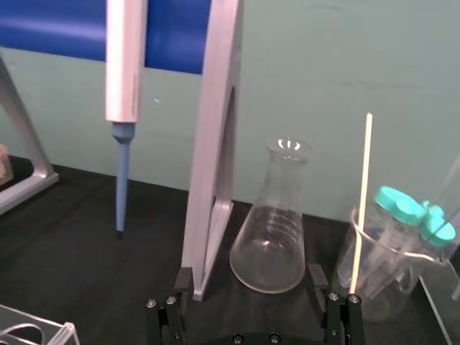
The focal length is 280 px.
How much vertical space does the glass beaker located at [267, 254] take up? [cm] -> I'd say 14.8cm.
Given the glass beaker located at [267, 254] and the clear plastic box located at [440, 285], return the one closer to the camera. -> the glass beaker
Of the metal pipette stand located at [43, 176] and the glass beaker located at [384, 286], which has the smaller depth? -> Should be the glass beaker.
